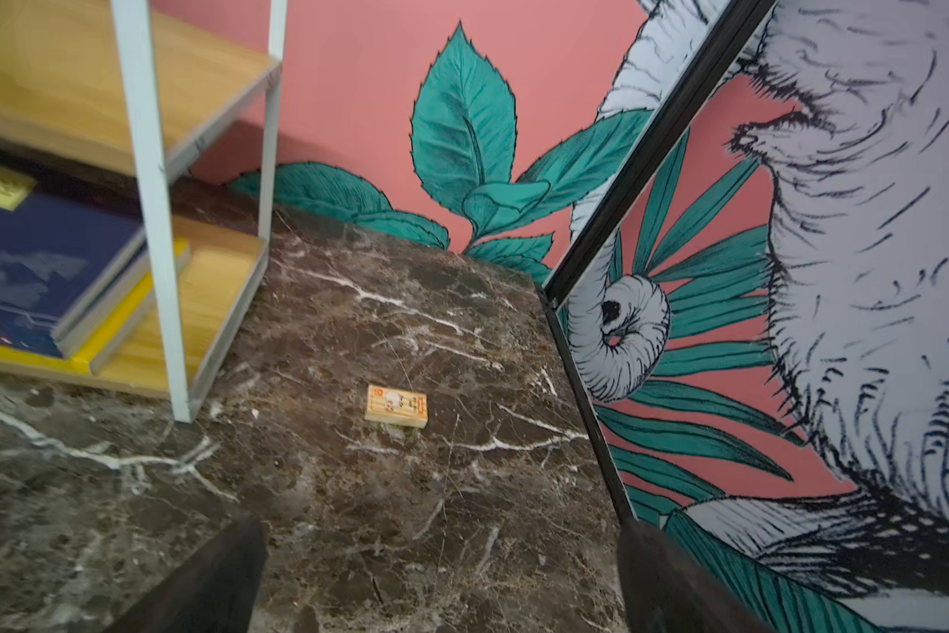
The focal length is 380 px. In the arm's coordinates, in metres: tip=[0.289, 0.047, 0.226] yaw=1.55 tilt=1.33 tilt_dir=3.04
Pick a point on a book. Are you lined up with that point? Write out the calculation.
Book: at (12, 269)
Where the gripper would land, going straight down: below the picture
Error right in the picture ≈ -0.258 m
Error up in the picture ≈ 0.179 m
Picture right, in the arm's axes = (cos(yaw), sin(yaw)) = (cos(1.55), sin(1.55)) = (0.021, 1.000)
Picture up, in the arm's axes = (-sin(yaw), cos(yaw)) = (-1.000, 0.021)
Move = error right × picture right + error up × picture up = -0.258 × (0.021, 1.000) + 0.179 × (-1.000, 0.021) = (-0.184, -0.254) m
Target = tip + move = (0.289, 0.047) + (-0.184, -0.254) = (0.105, -0.207) m
Distance to move = √((-0.184)² + (-0.254)²) = 0.314 m
Lined up (within 0.02 m)? 0.314 ≥ 0.02, so no
